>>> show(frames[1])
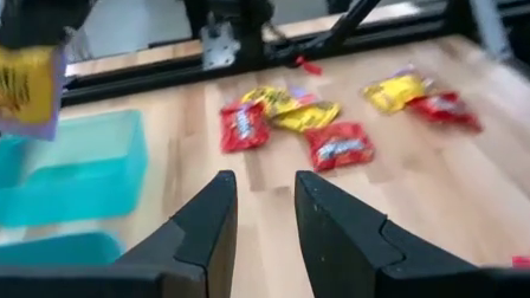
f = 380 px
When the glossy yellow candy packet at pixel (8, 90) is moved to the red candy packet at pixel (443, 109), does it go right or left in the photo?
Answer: Right
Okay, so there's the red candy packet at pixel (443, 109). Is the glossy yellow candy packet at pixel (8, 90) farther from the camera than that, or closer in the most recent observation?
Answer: Closer
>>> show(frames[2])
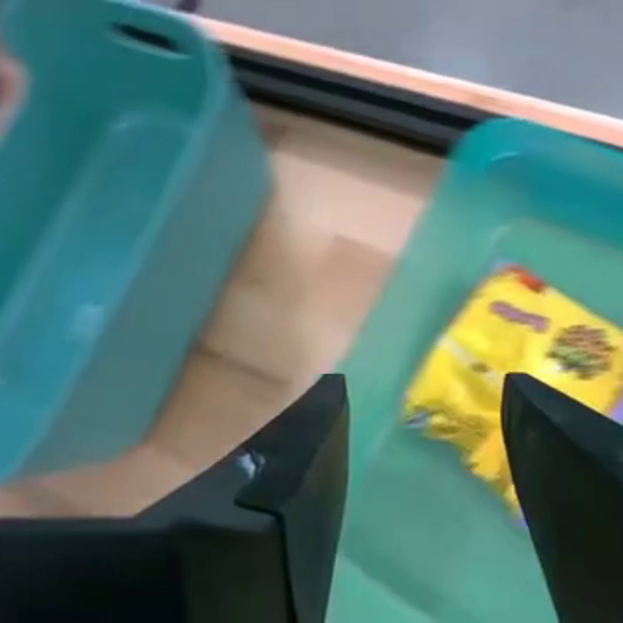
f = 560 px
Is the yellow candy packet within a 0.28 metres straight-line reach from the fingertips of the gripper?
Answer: Yes
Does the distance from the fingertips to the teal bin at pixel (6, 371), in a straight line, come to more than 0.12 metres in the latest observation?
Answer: Yes
